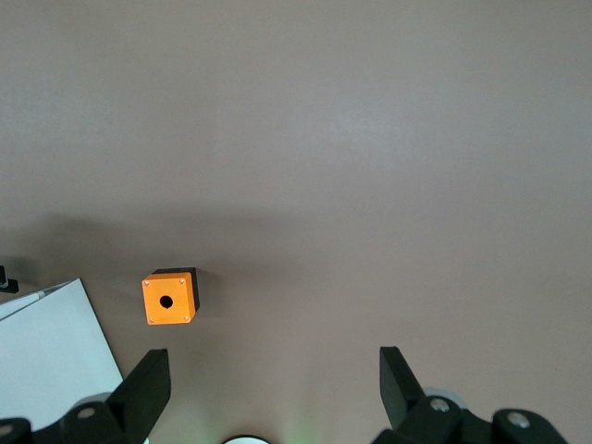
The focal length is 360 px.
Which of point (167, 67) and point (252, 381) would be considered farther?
point (252, 381)

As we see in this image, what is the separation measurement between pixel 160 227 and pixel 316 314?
318 mm

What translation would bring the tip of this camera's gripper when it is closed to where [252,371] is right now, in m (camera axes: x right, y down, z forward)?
(-0.074, 0.219, 0.509)

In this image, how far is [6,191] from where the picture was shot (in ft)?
2.010

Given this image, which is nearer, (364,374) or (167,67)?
(167,67)

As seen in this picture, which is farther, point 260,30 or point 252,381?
point 252,381

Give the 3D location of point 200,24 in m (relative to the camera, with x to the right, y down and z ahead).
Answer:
(-0.156, -0.318, 0.567)

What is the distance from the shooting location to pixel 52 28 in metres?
0.568

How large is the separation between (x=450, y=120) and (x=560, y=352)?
481mm

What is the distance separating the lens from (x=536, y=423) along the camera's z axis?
0.093 m

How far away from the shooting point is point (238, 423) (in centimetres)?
69.3

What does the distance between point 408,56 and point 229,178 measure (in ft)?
1.157

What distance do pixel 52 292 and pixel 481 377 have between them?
0.765 meters

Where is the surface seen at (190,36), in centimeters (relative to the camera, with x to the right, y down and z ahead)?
(-17.3, -30.0, 57.0)

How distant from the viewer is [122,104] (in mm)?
589

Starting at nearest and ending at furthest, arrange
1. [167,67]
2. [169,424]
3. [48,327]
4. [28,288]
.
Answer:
[48,327]
[167,67]
[28,288]
[169,424]

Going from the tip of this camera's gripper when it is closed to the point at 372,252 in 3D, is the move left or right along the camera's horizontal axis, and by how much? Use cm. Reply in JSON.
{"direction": "right", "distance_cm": 14.1}

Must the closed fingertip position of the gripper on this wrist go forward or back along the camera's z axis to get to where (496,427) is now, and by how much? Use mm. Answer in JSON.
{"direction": "back", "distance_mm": 68}

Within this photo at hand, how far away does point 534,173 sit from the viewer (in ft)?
1.986

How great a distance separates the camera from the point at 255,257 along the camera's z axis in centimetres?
63.3

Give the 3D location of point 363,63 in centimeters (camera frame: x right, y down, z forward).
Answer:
(10.5, -25.9, 57.6)

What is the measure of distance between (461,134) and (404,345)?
38.8cm

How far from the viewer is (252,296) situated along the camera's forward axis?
64.6 centimetres

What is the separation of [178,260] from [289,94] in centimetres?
34.3

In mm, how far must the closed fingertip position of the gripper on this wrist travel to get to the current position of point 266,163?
471

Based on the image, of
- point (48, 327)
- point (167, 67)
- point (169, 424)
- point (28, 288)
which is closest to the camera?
point (48, 327)

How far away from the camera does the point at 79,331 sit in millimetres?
591
